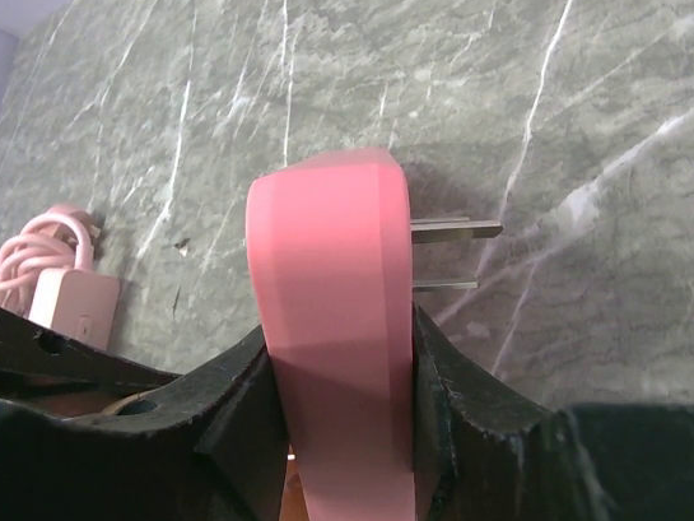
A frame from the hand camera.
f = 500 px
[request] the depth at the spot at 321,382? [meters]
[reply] Roughly 0.108 m.
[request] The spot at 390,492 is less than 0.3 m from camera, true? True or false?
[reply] True.
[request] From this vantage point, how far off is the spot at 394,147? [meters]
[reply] Roughly 0.224 m.
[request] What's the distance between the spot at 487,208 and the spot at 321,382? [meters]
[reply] Roughly 0.110 m.
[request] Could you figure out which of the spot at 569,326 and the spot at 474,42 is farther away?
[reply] The spot at 474,42.
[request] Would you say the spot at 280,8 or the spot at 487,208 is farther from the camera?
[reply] The spot at 280,8.
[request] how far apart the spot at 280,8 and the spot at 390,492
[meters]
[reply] Roughly 0.280 m.
